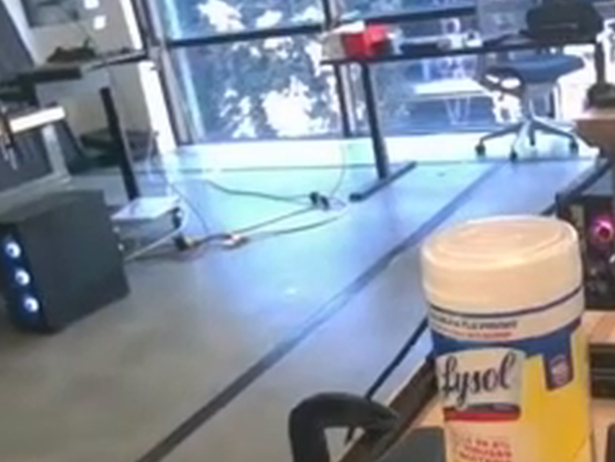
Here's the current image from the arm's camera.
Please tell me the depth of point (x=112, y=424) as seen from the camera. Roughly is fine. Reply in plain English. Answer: Around 285 cm.
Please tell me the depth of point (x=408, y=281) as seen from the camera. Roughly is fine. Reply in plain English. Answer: Around 357 cm.
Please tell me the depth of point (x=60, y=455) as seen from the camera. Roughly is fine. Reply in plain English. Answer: Around 269 cm.
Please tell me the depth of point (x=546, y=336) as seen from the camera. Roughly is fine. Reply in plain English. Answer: Around 51 cm.
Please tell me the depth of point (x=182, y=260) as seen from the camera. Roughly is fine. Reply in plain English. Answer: Around 445 cm.
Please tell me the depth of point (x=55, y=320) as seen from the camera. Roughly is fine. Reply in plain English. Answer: Around 377 cm.
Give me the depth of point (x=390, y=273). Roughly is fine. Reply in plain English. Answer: Point (x=390, y=273) sits about 372 cm away.
